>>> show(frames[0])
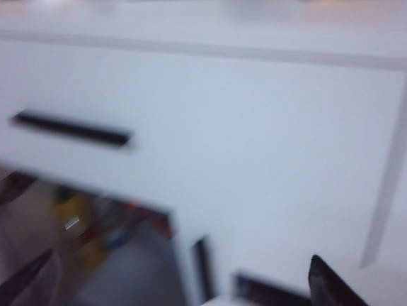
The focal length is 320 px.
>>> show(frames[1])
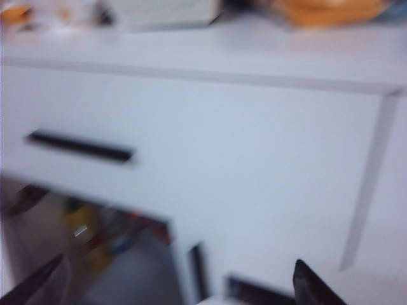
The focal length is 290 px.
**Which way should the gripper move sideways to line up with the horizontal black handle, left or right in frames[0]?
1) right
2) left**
2

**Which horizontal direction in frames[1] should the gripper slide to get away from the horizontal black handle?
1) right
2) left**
1

